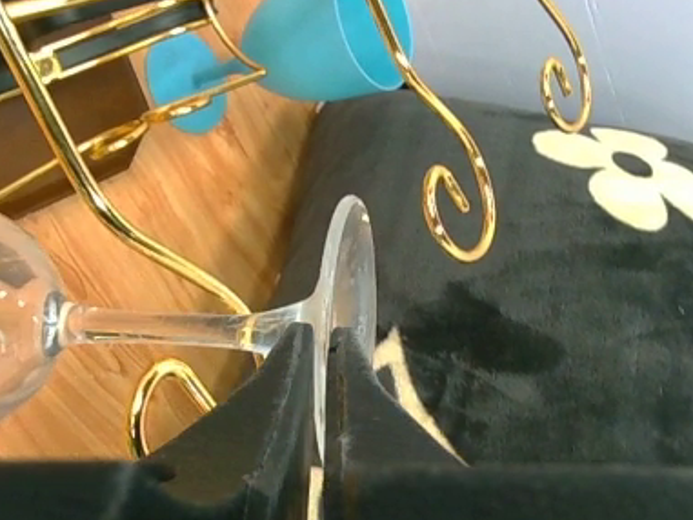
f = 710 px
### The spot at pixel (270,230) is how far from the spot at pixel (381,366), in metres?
0.215 metres.

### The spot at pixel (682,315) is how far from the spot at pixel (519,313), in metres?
0.097 metres.

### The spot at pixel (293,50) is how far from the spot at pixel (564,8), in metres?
0.249 metres.

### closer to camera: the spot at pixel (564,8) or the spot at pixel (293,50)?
The spot at pixel (293,50).

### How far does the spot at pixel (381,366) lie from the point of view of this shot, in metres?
0.395 metres.

